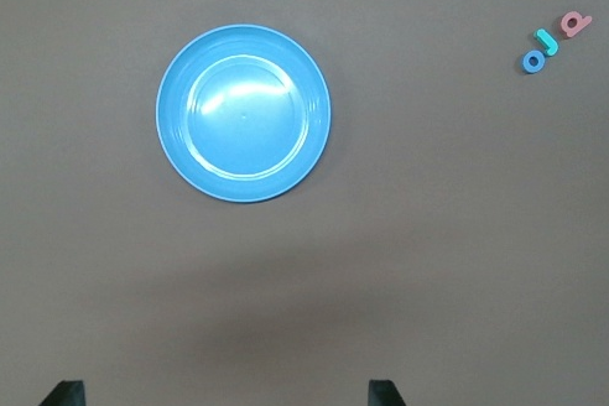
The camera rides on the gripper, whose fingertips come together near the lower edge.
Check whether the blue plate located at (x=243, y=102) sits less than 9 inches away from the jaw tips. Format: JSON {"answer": false}
